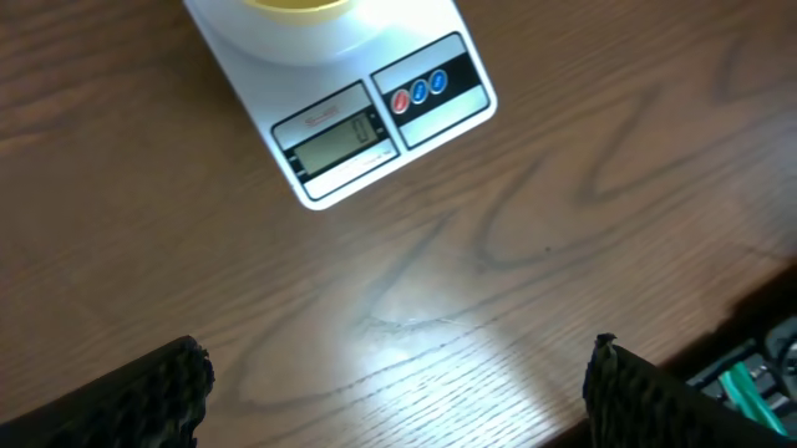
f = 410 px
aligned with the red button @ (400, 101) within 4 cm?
Yes.
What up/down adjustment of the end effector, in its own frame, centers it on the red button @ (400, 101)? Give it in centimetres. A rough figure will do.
The TCP, moving up or down in the gripper's frame to center on the red button @ (400, 101), needs to go 3 cm up.
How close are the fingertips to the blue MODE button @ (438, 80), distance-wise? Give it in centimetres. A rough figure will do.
The gap from the gripper tips to the blue MODE button @ (438, 80) is around 22 cm.
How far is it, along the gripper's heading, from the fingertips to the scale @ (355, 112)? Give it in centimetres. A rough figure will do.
The scale lies ahead of the gripper tips, along the gripper axis, by 20 cm.
